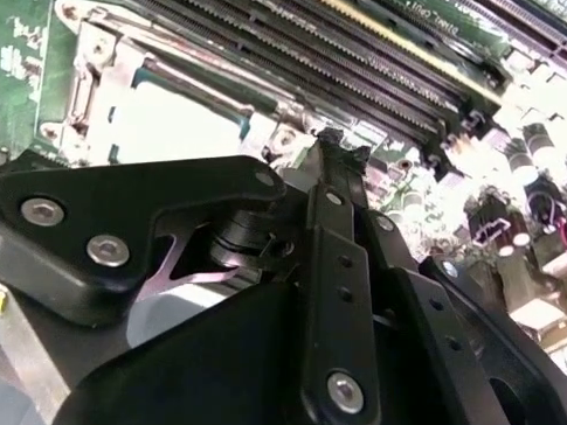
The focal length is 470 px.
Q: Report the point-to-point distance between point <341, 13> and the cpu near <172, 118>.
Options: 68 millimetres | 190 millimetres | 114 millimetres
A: 68 millimetres
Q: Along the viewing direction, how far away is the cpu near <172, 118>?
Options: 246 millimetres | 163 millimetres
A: 163 millimetres
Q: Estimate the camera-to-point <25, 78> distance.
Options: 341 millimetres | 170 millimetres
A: 170 millimetres
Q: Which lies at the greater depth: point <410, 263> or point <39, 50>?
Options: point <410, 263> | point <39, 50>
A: point <39, 50>
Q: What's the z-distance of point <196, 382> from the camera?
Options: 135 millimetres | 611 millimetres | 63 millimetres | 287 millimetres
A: 63 millimetres
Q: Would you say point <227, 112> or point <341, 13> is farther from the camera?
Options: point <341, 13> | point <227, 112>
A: point <227, 112>
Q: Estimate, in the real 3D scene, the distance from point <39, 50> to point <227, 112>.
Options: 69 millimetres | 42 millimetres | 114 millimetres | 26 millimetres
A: 69 millimetres
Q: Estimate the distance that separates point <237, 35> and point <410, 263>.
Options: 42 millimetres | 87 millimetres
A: 87 millimetres
